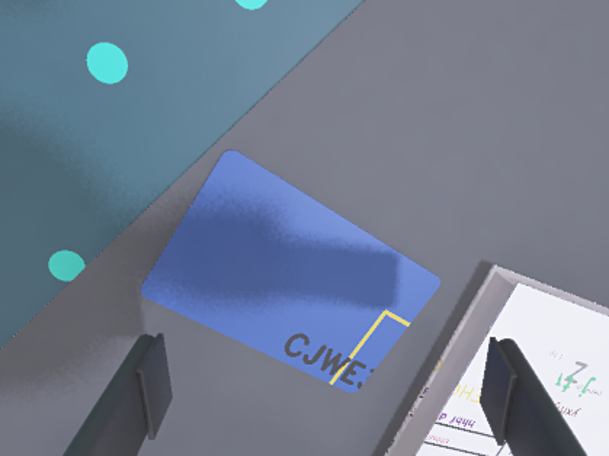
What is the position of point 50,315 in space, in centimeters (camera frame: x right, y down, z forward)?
(-7.8, 2.7, 14.7)

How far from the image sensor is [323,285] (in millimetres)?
158

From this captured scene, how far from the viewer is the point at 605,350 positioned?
0.554ft

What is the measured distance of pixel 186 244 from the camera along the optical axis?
14.6 cm

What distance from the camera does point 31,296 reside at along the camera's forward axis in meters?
0.14

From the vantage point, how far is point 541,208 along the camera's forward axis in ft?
0.54

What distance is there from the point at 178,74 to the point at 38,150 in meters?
0.04

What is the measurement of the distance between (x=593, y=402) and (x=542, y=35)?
0.438ft

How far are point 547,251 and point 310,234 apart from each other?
87 mm

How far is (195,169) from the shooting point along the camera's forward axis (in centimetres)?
14.0

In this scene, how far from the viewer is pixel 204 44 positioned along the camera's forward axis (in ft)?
0.43

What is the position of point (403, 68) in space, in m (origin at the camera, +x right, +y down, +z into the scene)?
(0.029, -0.046, 0.140)

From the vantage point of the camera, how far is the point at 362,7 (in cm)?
13.3
